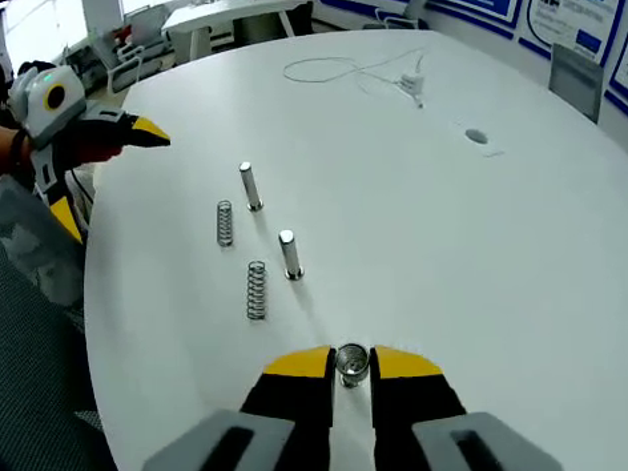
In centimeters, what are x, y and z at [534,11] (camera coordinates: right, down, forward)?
(147.3, -156.7, 99.7)

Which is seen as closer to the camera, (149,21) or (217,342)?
(217,342)

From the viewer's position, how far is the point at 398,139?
369 mm

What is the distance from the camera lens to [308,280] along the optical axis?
0.815 ft

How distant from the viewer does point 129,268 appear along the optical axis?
26.2 cm

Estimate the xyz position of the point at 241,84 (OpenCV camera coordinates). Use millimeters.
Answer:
(-161, -308, 511)

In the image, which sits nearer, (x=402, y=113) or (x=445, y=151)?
(x=445, y=151)

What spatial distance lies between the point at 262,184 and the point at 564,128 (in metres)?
0.670

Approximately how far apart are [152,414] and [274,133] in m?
0.378

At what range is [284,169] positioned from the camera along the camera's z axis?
0.338 metres

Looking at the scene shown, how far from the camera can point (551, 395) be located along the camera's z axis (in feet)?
0.501

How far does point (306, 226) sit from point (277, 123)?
8.26 inches

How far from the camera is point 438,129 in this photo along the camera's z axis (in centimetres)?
38.6

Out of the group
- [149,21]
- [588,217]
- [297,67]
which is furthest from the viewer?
[149,21]

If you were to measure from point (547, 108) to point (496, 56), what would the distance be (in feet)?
5.677

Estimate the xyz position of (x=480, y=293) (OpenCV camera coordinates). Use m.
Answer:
(0.154, 0.058, 0.226)

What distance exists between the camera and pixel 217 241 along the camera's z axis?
27.5 centimetres

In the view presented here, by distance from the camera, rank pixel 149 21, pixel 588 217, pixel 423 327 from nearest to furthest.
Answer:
1. pixel 423 327
2. pixel 588 217
3. pixel 149 21

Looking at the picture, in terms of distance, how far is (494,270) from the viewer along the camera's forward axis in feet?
0.780

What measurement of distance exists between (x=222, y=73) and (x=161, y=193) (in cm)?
40.2

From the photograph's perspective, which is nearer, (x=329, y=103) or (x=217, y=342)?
(x=217, y=342)

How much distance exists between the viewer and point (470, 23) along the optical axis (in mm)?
1557

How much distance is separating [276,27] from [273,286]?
290.5 centimetres
